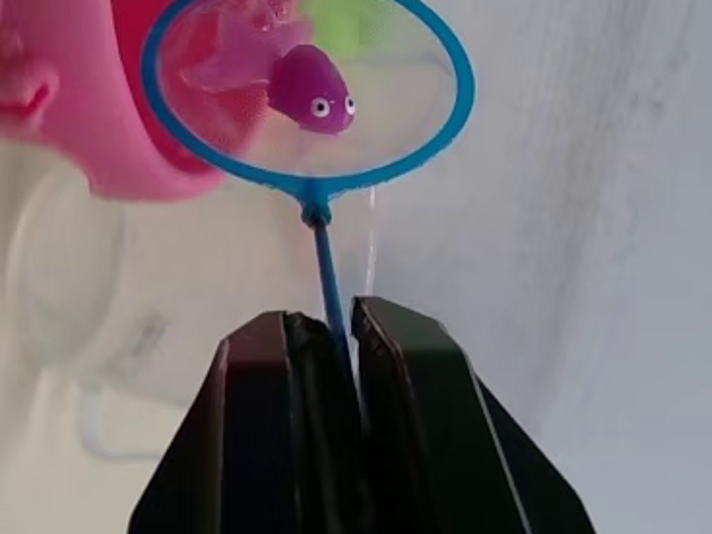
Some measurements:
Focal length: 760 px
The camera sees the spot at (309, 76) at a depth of sixteen centimetres.
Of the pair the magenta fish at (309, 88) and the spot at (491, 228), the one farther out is the spot at (491, 228).
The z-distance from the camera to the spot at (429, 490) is six centimetres.
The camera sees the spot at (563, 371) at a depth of seventy-nine centimetres.
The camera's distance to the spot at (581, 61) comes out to seventy-two centimetres.
